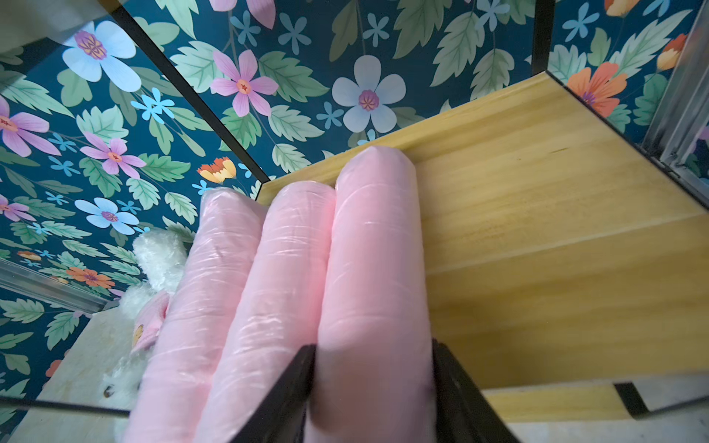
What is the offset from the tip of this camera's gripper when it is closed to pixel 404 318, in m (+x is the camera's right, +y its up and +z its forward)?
(0.008, 0.018, -0.008)

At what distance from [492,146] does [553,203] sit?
2.36 inches

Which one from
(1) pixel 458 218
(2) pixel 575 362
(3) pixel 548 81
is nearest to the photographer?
(2) pixel 575 362

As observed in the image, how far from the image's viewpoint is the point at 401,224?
11.7cm

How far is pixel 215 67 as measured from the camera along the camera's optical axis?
280 mm

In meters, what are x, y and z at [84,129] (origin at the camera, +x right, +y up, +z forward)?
(-0.374, 0.107, 0.329)

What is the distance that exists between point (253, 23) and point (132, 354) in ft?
1.26

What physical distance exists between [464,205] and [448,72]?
0.655ft

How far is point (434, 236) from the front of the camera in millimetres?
153

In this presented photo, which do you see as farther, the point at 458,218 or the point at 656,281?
the point at 458,218

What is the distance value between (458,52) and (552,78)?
11.1 cm

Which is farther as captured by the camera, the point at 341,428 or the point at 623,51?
the point at 623,51

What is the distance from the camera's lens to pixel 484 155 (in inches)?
6.89

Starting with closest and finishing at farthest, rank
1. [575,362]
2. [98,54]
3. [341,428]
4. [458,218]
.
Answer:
[341,428] → [575,362] → [458,218] → [98,54]

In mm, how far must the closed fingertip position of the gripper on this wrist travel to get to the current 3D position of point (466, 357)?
43

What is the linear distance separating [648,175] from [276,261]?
19.1 centimetres

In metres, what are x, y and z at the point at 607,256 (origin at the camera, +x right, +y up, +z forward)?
(0.108, -0.017, 0.112)

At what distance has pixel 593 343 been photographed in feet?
0.32

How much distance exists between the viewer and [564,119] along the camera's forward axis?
167 millimetres

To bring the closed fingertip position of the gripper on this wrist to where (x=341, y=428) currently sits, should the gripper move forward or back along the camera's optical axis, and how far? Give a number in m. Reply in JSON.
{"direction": "back", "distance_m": 0.026}

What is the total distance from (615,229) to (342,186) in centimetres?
13.6

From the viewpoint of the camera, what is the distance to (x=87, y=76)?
284 millimetres

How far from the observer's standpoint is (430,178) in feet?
0.60

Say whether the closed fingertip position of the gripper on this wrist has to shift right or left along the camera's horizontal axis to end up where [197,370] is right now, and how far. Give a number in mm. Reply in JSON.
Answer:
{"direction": "left", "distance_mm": 84}

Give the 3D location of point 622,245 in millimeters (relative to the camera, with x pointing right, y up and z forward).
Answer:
(116, -13, 112)

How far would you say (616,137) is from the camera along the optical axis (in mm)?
144

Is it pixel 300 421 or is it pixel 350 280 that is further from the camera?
pixel 350 280
